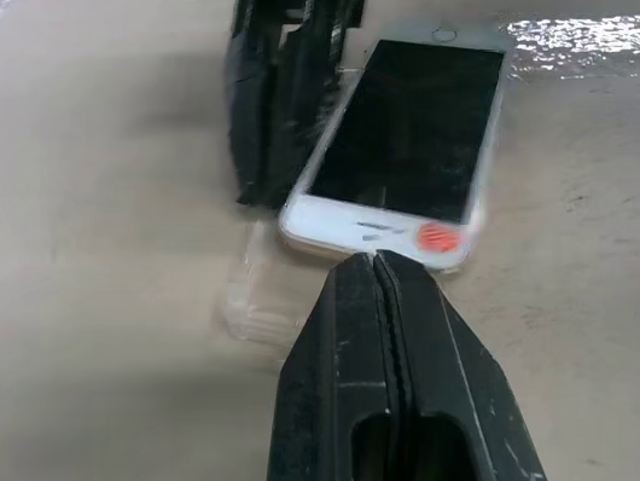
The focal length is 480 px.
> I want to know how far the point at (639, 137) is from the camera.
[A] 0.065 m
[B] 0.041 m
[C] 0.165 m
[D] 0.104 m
C
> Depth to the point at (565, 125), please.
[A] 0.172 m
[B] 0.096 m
A
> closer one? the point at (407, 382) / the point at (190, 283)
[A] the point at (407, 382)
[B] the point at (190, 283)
A
